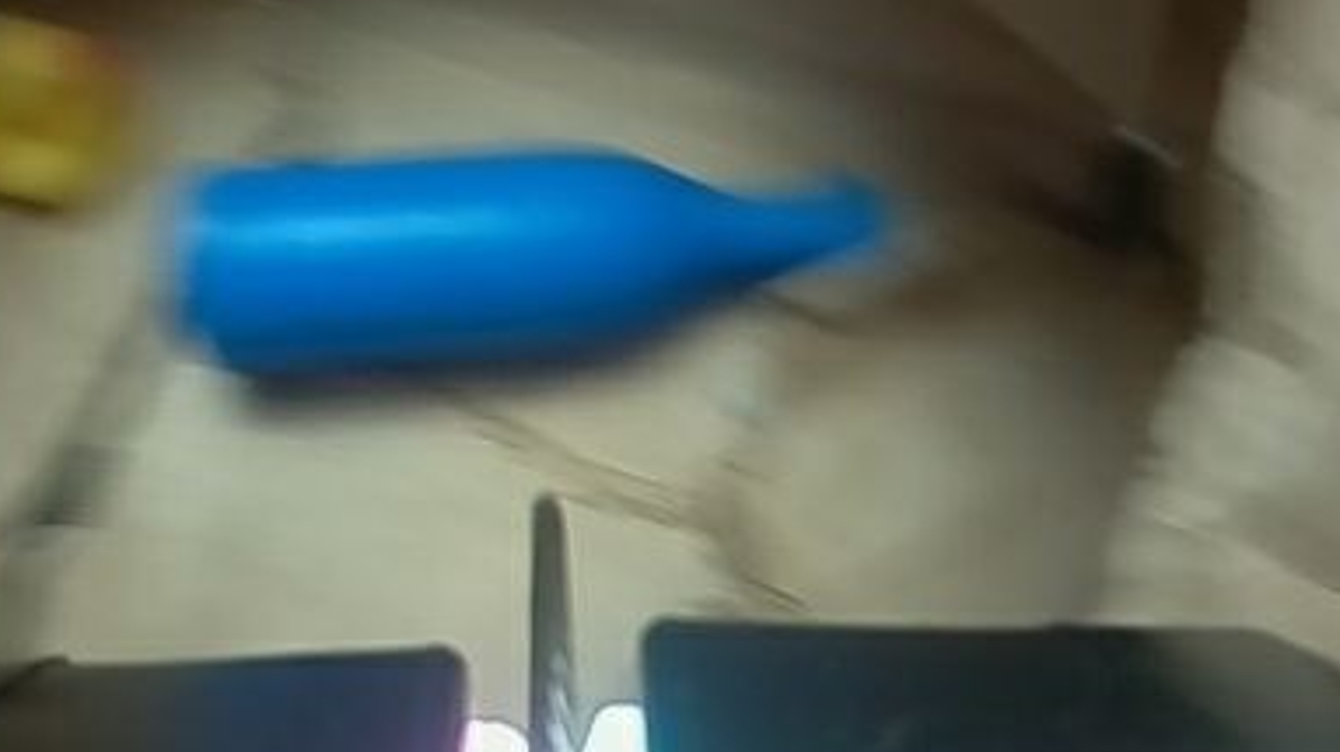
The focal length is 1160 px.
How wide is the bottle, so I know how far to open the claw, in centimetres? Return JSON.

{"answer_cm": 3.2}

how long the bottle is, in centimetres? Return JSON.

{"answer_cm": 11.1}

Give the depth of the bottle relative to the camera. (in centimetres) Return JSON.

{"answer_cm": 17.0}

